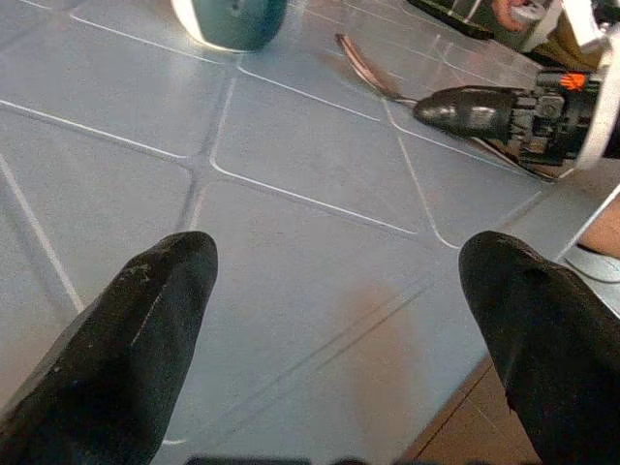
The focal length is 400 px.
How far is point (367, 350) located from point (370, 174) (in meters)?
0.105

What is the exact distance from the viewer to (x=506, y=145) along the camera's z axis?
263mm

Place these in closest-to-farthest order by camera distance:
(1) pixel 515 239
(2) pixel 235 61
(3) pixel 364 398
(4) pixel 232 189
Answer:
(1) pixel 515 239
(3) pixel 364 398
(4) pixel 232 189
(2) pixel 235 61

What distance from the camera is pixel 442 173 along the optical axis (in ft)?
0.764

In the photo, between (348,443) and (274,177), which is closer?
(348,443)

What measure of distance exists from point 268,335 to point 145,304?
0.202ft

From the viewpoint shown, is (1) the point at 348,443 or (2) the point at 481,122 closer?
(1) the point at 348,443

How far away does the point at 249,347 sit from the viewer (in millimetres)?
117

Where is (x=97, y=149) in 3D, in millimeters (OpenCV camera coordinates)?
(-86, -33, 156)

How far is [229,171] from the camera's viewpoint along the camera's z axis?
17.2 centimetres

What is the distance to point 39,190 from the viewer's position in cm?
13.3

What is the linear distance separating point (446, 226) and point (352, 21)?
1.015 ft

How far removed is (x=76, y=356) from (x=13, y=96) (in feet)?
0.523

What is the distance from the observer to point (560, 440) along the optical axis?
0.065 m

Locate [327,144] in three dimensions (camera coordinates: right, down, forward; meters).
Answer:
(0.008, -0.048, 0.215)

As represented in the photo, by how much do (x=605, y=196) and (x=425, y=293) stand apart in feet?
0.694

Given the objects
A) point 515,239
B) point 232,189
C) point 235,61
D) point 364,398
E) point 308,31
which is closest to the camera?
point 515,239

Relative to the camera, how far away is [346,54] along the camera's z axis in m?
0.317

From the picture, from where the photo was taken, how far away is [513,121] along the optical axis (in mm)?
252

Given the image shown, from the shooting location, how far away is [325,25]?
367 millimetres

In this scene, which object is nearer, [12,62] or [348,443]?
[348,443]

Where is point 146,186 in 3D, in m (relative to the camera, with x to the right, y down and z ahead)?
(-0.064, -0.017, 0.150)

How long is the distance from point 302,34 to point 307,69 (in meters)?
0.068
